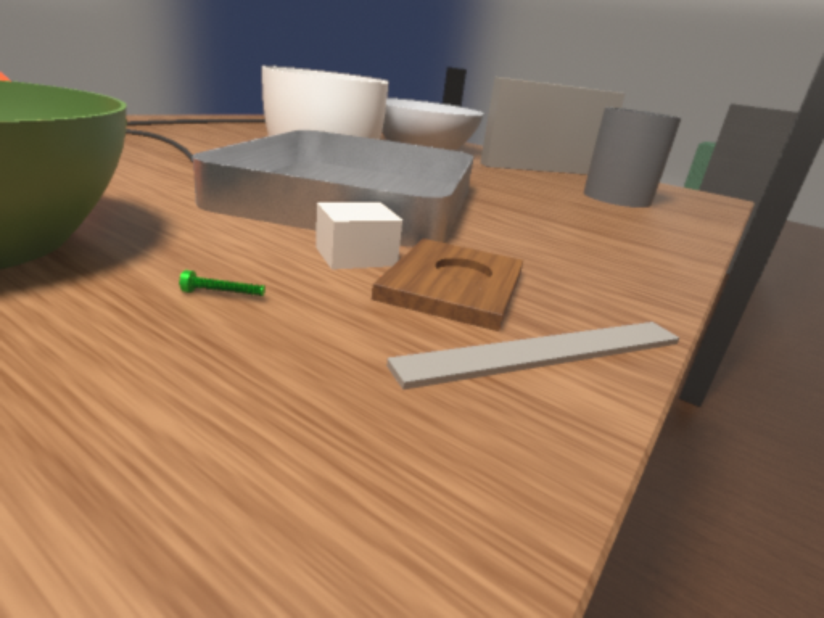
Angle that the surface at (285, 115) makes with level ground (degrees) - 85 degrees
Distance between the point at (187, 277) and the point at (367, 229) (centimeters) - 10.4 centimeters
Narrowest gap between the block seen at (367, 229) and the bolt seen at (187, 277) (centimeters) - 5.5 centimeters
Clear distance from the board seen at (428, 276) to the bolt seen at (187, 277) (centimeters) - 5.5 centimeters
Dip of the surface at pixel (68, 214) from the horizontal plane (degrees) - 55 degrees
